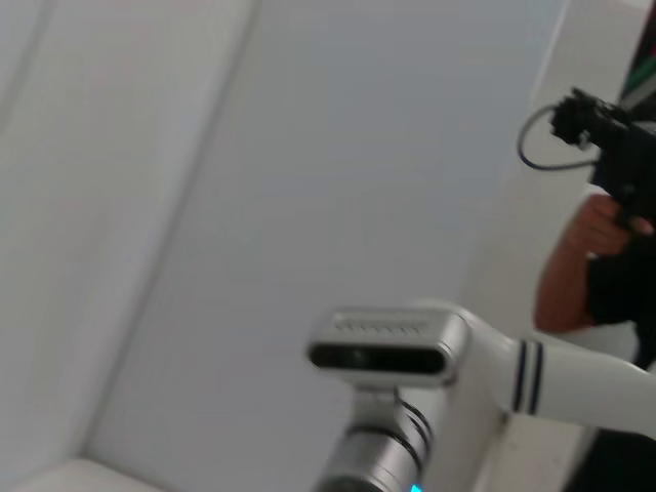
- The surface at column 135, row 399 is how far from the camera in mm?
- About 818 mm.
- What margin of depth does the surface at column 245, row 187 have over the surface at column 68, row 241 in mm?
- About 226 mm.
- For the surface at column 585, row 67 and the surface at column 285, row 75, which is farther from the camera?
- The surface at column 585, row 67.
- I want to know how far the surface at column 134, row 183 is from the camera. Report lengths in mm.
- About 707 mm.
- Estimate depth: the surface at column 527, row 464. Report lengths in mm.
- About 1661 mm.
